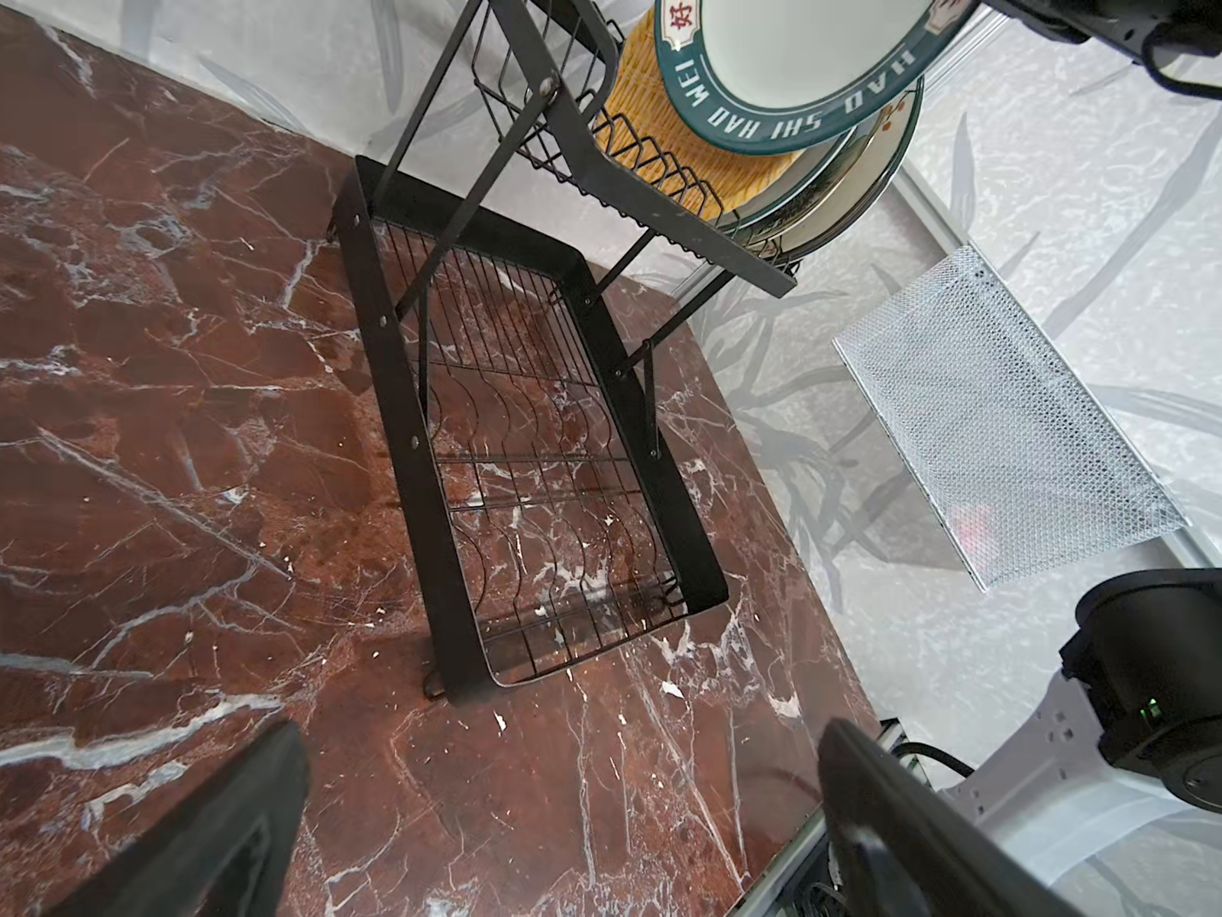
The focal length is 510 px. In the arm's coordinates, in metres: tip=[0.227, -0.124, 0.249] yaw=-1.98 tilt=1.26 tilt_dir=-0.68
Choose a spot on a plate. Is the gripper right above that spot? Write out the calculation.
Plate: at (777, 71)
Where the gripper would land: (238, 849)
Gap right in the picture ≈ 0.102 m
Gap up in the picture ≈ 0.352 m
Picture right, in the arm's axes = (cos(yaw), sin(yaw)) = (cos(-1.98), sin(-1.98)) = (-0.398, -0.917)
Picture up, in the arm's axes = (-sin(yaw), cos(yaw)) = (0.917, -0.398)
Move = gap right × picture right + gap up × picture up = 0.102 × (-0.398, -0.917) + 0.352 × (0.917, -0.398) = (0.282, -0.234) m
New position = tip + move = (0.227, -0.124) + (0.282, -0.234) = (0.509, -0.358) m
Distance to move = √(0.282² + (-0.234)²) = 0.366 m
Lined up (within 0.02 m)? 0.366 ≥ 0.02, so no
